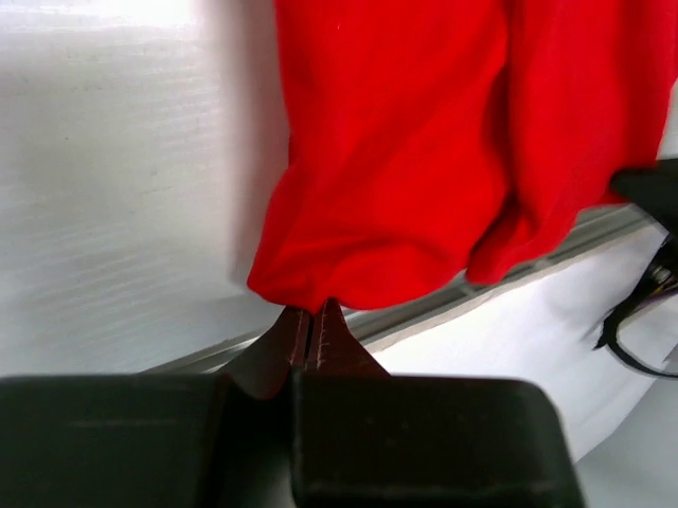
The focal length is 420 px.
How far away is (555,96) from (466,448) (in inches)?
6.38

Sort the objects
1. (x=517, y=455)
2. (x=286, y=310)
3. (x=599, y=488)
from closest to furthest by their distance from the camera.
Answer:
1. (x=517, y=455)
2. (x=286, y=310)
3. (x=599, y=488)

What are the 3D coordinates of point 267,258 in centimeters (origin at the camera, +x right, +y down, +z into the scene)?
(-1.9, 0.0, 12.8)

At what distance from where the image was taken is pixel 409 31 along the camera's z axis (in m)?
0.116

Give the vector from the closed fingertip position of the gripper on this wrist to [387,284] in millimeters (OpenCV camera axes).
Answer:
(27, -7, 8)

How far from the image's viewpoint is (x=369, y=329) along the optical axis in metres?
0.195

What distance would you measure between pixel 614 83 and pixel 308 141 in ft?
0.499

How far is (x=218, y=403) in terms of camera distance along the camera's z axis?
4.0 cm

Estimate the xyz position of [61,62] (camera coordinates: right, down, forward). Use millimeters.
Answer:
(-54, -39, 82)

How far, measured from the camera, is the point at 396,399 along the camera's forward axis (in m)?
0.032

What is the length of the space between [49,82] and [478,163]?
13.4 cm

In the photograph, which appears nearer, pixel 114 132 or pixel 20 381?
pixel 20 381

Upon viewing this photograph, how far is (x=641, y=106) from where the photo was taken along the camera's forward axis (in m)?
0.190

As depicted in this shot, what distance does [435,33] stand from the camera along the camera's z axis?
121 mm

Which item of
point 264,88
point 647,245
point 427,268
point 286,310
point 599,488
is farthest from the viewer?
point 599,488

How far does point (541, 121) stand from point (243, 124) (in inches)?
4.43

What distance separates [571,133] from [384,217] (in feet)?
0.318

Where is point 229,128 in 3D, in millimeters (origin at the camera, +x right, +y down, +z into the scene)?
(-26, -33, 107)

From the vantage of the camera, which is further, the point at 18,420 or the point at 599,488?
the point at 599,488

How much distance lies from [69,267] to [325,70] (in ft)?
0.269

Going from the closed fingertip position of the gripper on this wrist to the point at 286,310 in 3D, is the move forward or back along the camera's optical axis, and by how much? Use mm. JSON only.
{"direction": "back", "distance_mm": 23}

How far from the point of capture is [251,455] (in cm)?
5.5

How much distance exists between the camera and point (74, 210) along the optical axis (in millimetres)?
98

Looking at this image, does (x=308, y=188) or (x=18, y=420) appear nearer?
(x=18, y=420)

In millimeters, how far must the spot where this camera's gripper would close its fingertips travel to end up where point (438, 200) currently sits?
58

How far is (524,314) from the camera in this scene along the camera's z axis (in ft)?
0.865

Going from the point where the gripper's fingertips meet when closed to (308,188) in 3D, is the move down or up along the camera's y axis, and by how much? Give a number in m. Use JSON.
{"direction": "up", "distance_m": 0.036}
